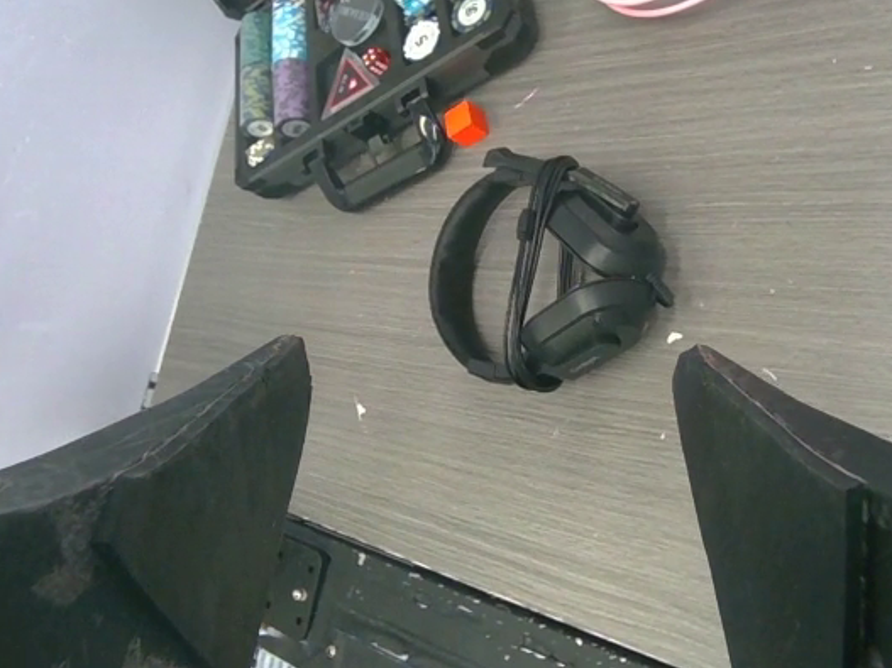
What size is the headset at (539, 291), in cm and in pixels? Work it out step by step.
True span ≈ 15.8 cm
Opposite edges: (482, 378), (610, 183)
Apparent span = √((610 - 482)² + (378 - 183)²) = 233 px
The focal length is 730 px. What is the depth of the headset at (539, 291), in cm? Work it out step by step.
Depth = focal length · true span / apparent span = 730 · 15.8 / 233 = 49.5 cm
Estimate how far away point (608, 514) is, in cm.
46.9
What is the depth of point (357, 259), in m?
0.666
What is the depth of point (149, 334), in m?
0.874
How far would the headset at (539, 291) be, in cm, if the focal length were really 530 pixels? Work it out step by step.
Depth = focal length · true span / apparent span = 530 · 15.8 / 233 = 35.9 cm
